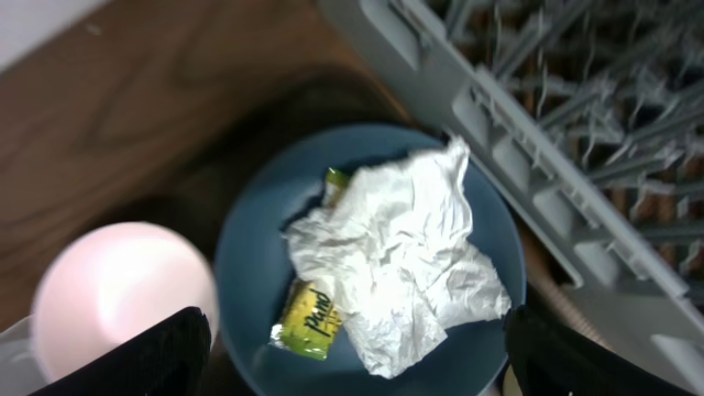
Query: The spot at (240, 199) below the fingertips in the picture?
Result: No.
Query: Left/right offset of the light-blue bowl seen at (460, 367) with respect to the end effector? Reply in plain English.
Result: Around 2.8 in to the right.
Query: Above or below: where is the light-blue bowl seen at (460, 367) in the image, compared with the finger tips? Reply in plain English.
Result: The light-blue bowl seen at (460, 367) appears below the finger tips in the image.
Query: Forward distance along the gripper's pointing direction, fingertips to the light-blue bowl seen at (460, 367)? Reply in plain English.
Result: Looks like 3.6 in.
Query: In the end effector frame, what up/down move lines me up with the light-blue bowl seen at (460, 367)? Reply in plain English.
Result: 5.3 in down relative to the gripper axis.
